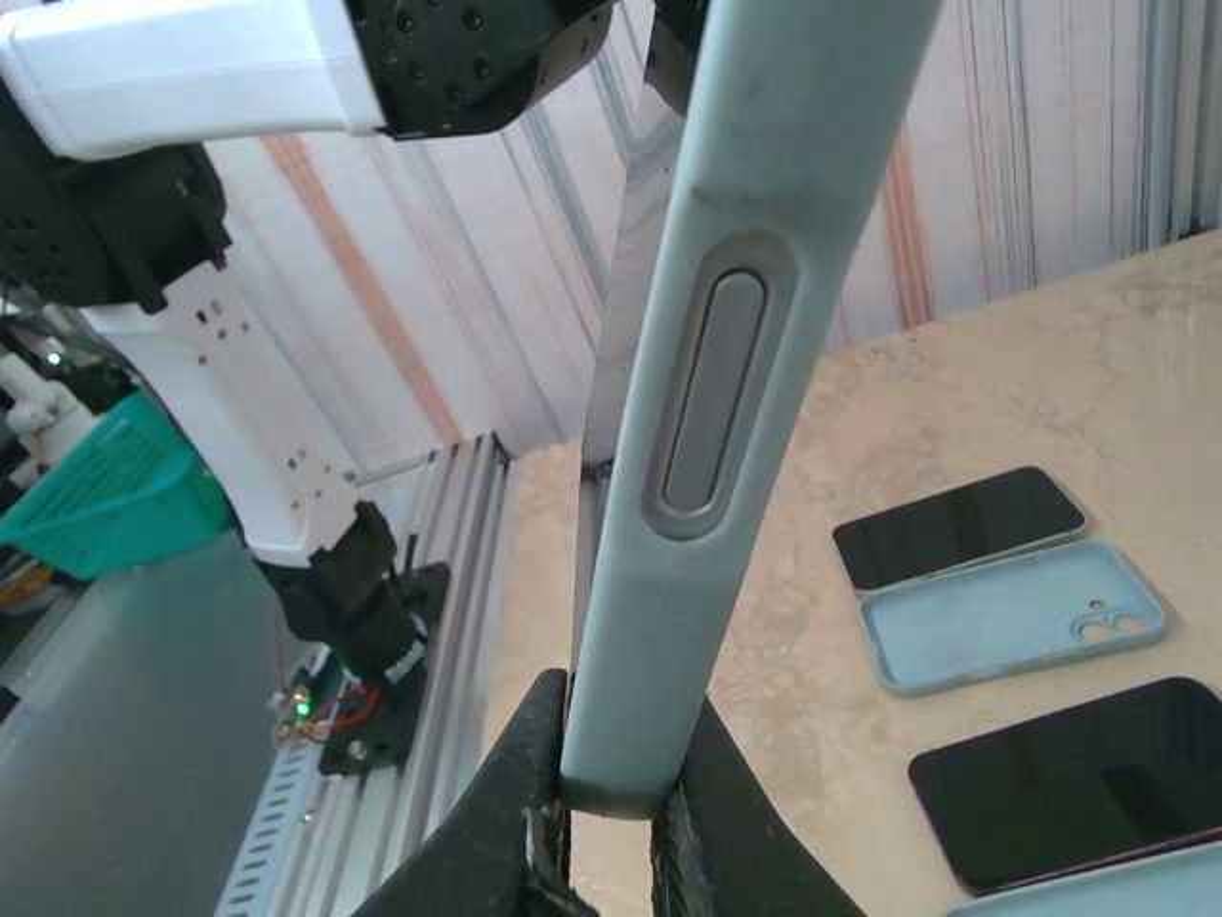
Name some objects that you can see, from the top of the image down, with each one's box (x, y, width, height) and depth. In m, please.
teal plastic basket: [0, 394, 231, 187]; 0.988 m
black smartphone: [832, 466, 254, 126]; 0.489 m
black smartphone: [909, 678, 313, 216]; 0.343 m

